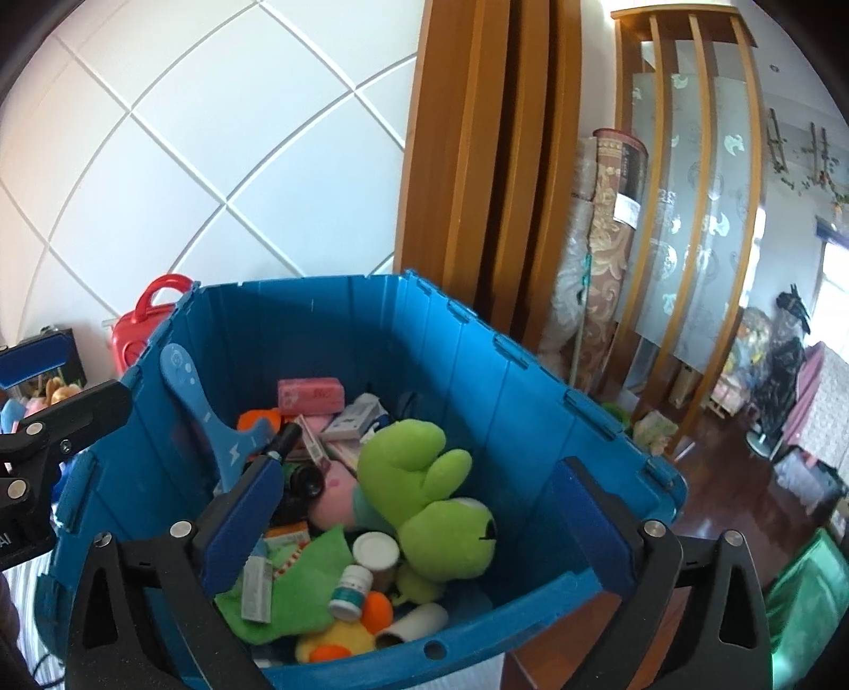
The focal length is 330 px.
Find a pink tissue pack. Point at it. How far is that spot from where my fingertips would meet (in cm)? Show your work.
Where the fingertips would meet: pixel (420, 451), depth ≈ 12.9 cm
Pink tissue pack: pixel (299, 396), depth ≈ 51.2 cm
Forward = object depth - fingertip depth = 51.2 - 12.9 = 38.3 cm
Right of the fingertips ≈ -19.6 cm
Down from the fingertips ≈ 2.2 cm
Distance = √(forward² + right² + down²) = √(38.3² + (-19.6)² + 2.2²) = 43.1 cm
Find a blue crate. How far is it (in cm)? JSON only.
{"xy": [390, 336], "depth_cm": 61.9}
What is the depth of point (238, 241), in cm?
65.9
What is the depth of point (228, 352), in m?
0.511
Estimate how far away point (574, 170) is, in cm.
78.1
